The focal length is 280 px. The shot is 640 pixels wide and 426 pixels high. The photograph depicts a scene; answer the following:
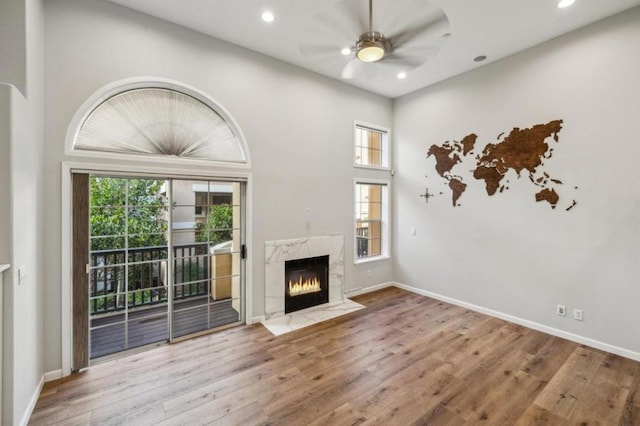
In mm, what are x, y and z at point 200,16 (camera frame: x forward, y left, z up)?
(3236, 1384, 2276)

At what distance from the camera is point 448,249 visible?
4.84 metres

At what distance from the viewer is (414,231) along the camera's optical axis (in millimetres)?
5355

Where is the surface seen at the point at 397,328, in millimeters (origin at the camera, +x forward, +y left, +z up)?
(3873, -1074, -1601)

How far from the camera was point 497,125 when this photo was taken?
420 centimetres

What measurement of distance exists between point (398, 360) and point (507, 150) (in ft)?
10.9

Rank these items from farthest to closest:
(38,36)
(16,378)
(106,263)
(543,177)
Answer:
(543,177)
(106,263)
(38,36)
(16,378)

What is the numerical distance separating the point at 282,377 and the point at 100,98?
3.44m

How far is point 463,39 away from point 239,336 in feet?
15.9

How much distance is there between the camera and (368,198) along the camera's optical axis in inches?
224

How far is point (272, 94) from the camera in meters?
4.10

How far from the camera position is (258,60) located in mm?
3980

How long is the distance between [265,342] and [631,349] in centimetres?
419

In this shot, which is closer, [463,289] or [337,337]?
[337,337]

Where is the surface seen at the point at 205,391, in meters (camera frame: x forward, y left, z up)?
(2.56, 1.05, -1.64)

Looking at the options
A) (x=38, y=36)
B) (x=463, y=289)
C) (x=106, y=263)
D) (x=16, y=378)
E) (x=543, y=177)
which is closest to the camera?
(x=16, y=378)

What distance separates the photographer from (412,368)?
9.61ft

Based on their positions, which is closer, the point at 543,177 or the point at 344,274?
the point at 543,177

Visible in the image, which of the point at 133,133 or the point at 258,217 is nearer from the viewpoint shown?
the point at 133,133

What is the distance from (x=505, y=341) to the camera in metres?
3.52

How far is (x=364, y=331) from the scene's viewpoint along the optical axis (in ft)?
12.4

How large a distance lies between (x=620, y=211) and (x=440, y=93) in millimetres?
3005

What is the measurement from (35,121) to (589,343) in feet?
20.9
